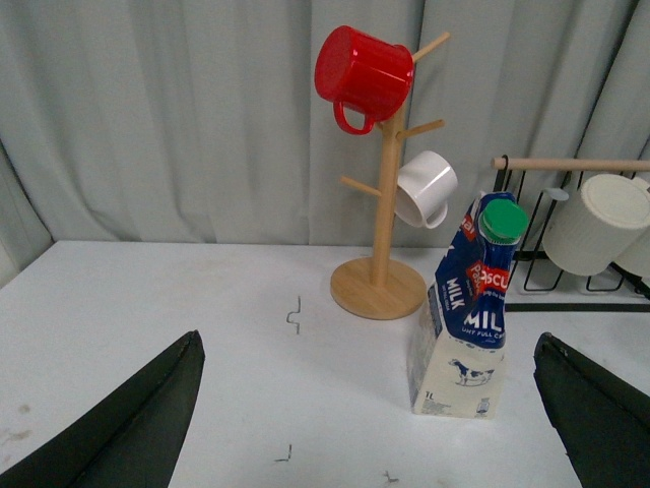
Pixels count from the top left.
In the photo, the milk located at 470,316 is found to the right of the gripper.
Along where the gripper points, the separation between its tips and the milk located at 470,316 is 0.159 m.
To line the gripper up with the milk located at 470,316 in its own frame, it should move 0.100 m to the right and 0.124 m down.
